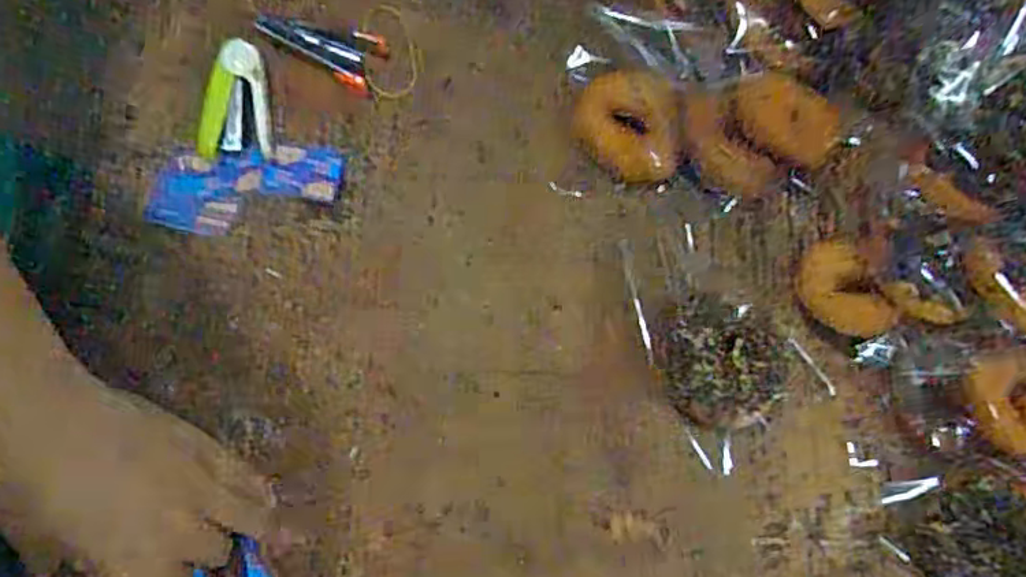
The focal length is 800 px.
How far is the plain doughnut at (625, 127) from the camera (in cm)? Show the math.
Endpoints: (625, 69), (625, 182)
Real size ≈ 8.4 cm
Size in pixels = 182 - 69 = 113 px
Distance from the camera = focal length × real size / size in pixels = 800 × 8.4 / 113 = 59.5 cm
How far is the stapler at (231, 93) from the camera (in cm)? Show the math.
Endpoints: (233, 38), (235, 151)
Real size ≈ 8.2 cm
Size in pixels = √((235 - 233)² + (151 - 38)²) = 113 px
Distance from the camera = focal length × real size / size in pixels = 800 × 8.2 / 113 = 58.1 cm
